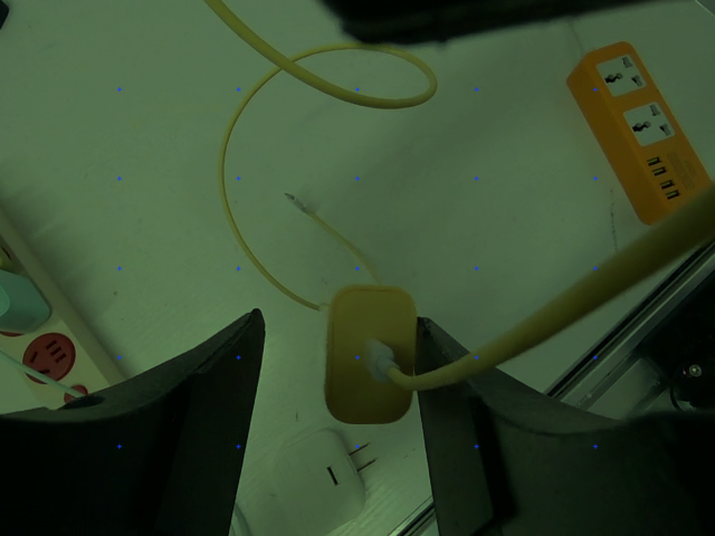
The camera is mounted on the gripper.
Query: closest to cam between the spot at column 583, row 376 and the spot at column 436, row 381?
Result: spot at column 436, row 381
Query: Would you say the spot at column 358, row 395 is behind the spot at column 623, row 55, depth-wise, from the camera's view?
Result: No
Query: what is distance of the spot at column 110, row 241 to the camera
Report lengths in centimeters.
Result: 36.6
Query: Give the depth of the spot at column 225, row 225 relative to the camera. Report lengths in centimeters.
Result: 37.0
